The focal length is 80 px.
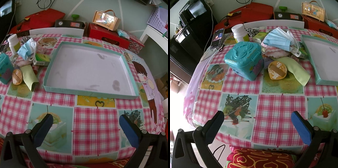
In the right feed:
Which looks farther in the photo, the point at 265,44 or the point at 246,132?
the point at 265,44

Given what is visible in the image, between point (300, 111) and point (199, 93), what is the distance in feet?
1.138

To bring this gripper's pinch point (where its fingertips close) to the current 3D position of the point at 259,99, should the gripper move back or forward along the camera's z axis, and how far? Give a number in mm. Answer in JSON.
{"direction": "forward", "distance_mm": 71}

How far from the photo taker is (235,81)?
0.801 ft

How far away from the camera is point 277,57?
0.682 ft

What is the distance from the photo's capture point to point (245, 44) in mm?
182

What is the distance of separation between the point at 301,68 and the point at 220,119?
205mm

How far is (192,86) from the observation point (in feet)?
0.964

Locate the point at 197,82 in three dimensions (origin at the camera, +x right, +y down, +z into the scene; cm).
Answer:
(-25.5, -1.2, 29.3)

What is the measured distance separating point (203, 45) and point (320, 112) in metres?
0.835

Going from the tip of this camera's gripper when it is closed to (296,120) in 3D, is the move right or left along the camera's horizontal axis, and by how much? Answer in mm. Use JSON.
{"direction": "right", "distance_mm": 50}

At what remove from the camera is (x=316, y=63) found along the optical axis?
0.197 meters

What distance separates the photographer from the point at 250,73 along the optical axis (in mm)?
195

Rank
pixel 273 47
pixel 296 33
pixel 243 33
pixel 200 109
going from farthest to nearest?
pixel 296 33
pixel 243 33
pixel 200 109
pixel 273 47

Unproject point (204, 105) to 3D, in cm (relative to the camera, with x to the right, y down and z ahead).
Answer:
(-17.3, 7.3, 23.2)

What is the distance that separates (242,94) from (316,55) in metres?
0.291

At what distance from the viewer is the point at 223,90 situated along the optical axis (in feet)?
0.790

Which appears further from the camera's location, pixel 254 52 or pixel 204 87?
pixel 204 87

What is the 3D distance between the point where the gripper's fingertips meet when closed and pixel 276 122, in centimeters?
7.1

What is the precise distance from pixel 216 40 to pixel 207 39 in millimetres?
256

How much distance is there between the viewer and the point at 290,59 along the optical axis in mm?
196

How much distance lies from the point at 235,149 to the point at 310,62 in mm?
319

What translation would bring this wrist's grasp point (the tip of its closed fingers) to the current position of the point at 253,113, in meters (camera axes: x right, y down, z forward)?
(-0.007, 0.029, 0.056)

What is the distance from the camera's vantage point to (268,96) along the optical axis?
7.74 inches

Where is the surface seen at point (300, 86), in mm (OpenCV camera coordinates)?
(123, 6, 185)

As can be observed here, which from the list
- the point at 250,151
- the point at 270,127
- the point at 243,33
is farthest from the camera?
the point at 243,33

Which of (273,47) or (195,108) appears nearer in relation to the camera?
(273,47)
